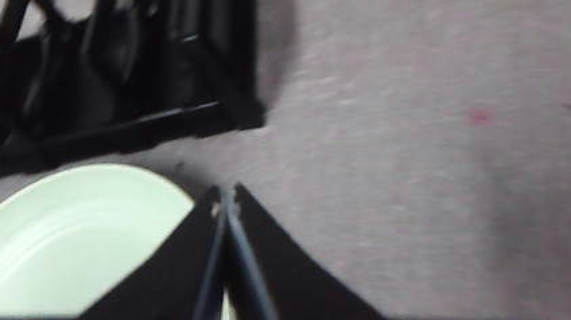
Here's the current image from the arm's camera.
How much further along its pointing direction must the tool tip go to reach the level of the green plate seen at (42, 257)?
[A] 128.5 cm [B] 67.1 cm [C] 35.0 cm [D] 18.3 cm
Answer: [D] 18.3 cm
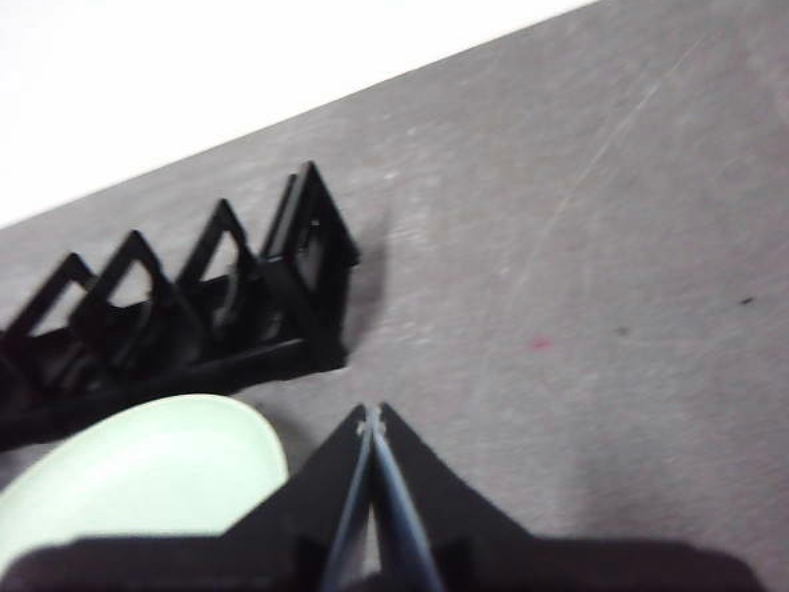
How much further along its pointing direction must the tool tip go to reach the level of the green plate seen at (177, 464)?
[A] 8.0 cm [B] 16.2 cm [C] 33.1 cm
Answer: [B] 16.2 cm
